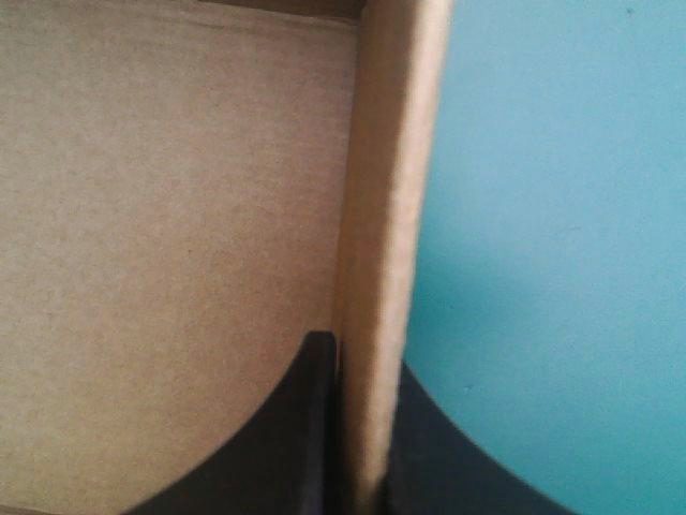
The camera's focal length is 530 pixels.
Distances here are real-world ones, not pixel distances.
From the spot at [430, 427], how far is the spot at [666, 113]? Around 134 millimetres
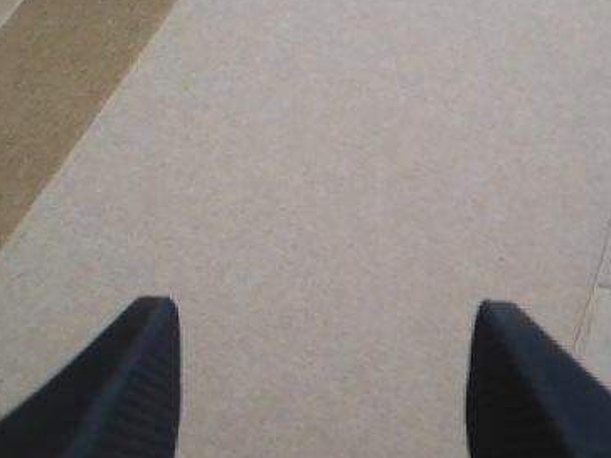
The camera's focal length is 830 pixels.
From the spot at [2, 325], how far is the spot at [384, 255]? Around 134 millimetres
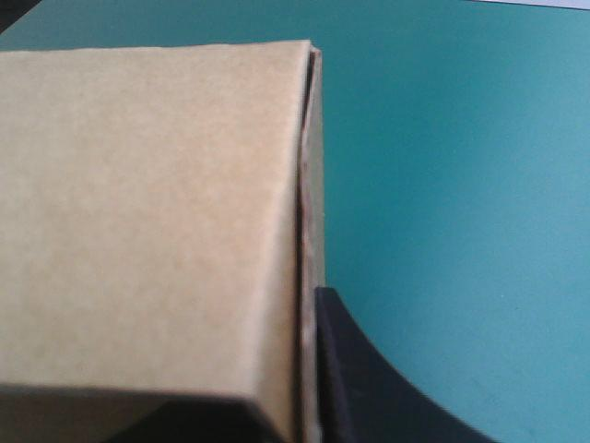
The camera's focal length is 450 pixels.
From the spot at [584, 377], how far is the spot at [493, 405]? Around 46 millimetres
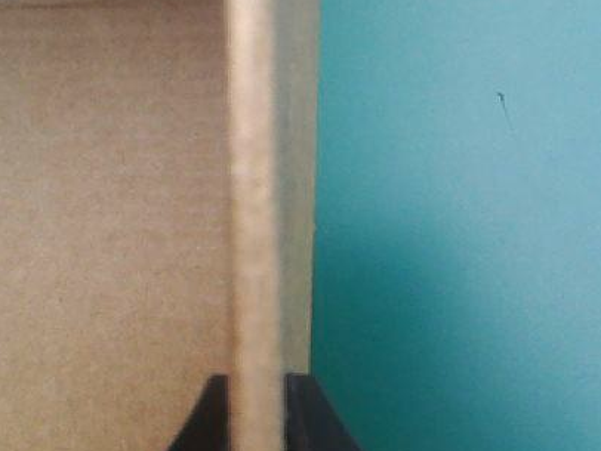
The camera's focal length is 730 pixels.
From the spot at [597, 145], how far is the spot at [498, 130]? Around 34 millimetres
